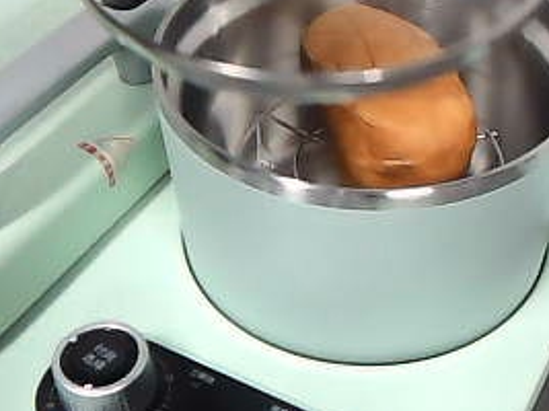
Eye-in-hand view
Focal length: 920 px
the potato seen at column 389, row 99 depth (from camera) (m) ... 0.325
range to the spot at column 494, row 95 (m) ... 0.359
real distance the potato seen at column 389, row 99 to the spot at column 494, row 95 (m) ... 0.057
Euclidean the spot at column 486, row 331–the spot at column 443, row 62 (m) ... 0.109
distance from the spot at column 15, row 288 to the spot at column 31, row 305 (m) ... 0.014
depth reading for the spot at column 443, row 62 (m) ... 0.301
